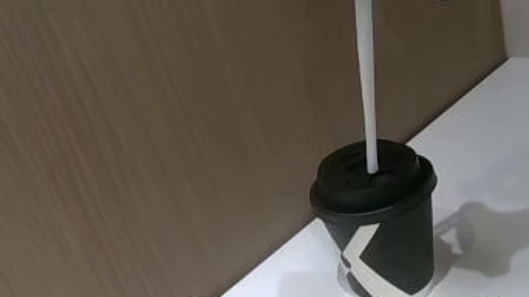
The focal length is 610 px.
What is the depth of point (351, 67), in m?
0.606
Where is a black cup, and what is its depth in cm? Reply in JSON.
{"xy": [375, 215], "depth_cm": 39.8}
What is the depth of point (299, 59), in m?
0.552
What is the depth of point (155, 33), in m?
0.442
